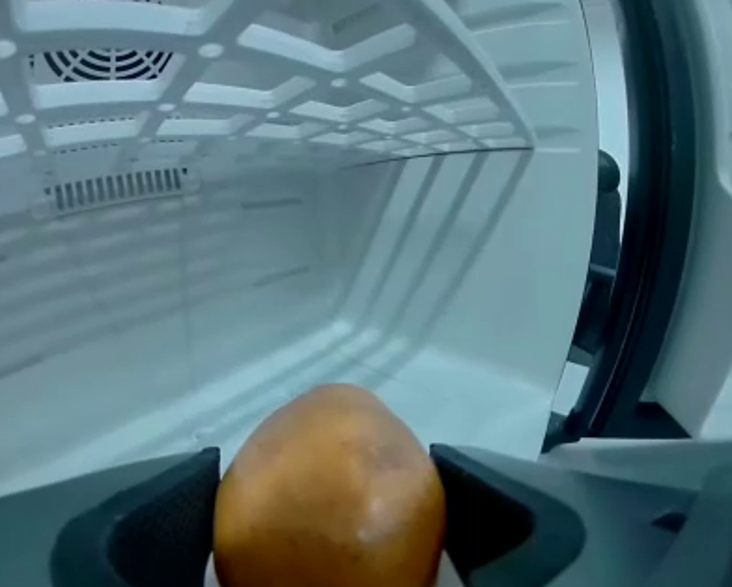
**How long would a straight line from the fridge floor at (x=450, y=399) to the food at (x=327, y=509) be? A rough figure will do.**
15 centimetres

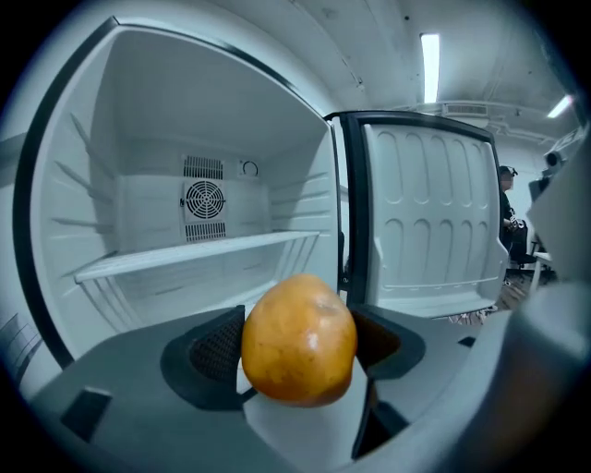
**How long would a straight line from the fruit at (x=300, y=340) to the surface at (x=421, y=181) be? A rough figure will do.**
33 centimetres

